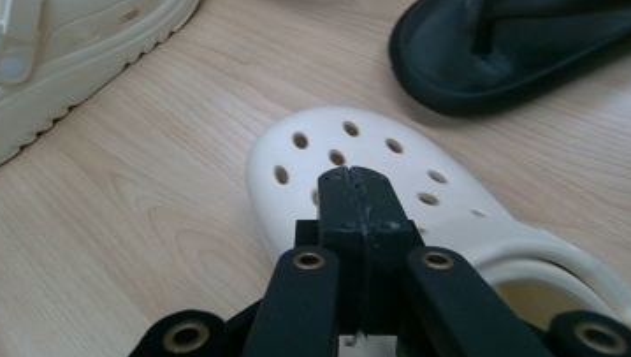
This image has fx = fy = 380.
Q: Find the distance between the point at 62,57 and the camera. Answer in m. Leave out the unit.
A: 0.287
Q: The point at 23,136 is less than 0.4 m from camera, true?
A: yes
